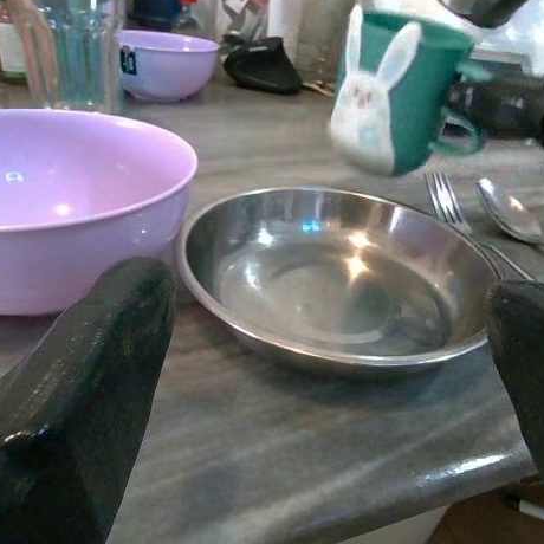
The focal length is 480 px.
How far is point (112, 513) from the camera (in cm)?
7.3
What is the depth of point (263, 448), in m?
0.172
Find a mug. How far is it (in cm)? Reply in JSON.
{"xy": [402, 62], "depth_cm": 27.3}
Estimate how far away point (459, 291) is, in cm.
25.3
